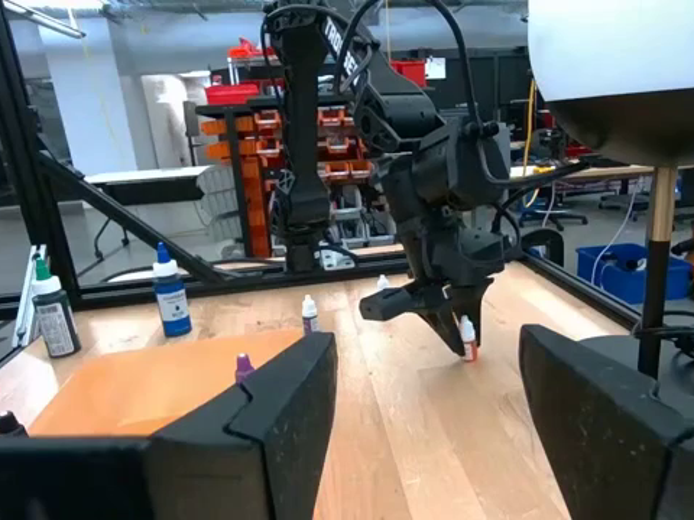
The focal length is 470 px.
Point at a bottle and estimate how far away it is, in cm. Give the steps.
Position in the image: (169, 286)
Edge pixels: (160, 243), (179, 333)
Size in the image = √((179 − 160)² + (333 − 243)²) = 92 px
True size ≈ 11.8 cm
Depth = focal length × true size / size in the image = 470 × 11.8 / 92 = 60.3 cm
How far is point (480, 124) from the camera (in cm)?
39.2
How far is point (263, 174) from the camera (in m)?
2.424
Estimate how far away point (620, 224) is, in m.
3.571
